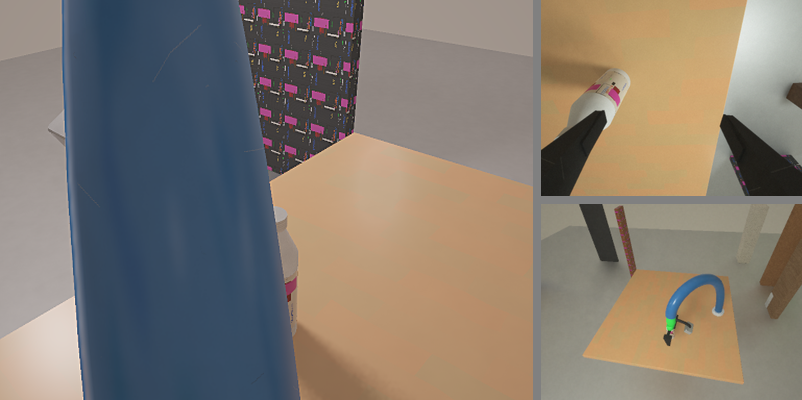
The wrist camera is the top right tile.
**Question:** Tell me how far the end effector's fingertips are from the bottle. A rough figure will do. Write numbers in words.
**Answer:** Nine centimetres

